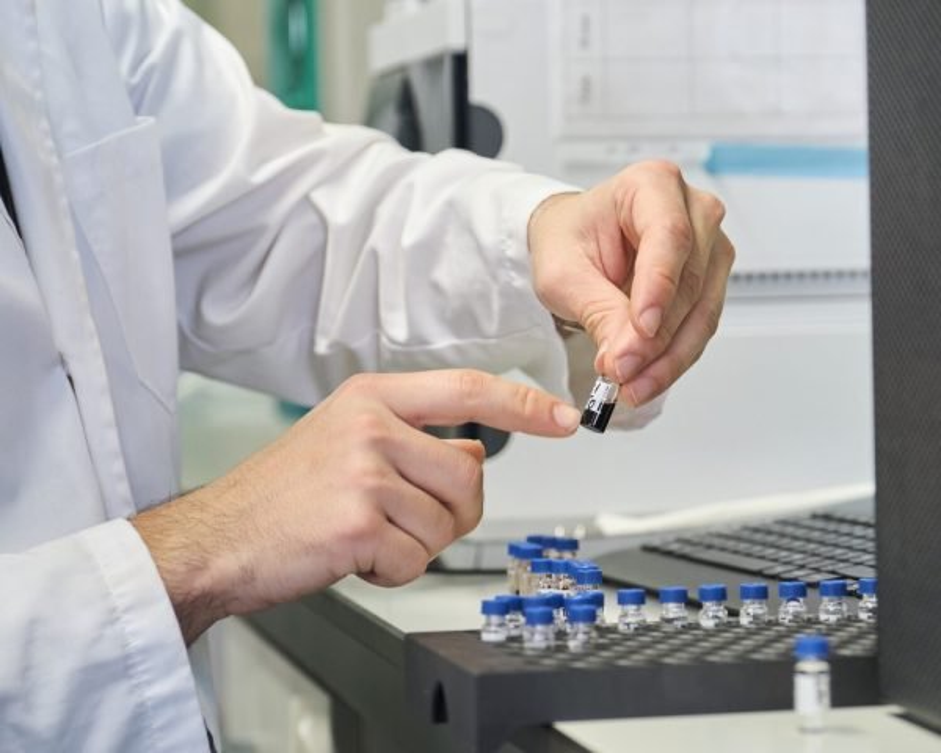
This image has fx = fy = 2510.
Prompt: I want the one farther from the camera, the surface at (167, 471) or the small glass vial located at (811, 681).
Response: The surface at (167, 471)

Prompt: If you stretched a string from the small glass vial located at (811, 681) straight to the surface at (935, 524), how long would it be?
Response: 7.0 cm

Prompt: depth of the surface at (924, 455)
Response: 88.0 cm

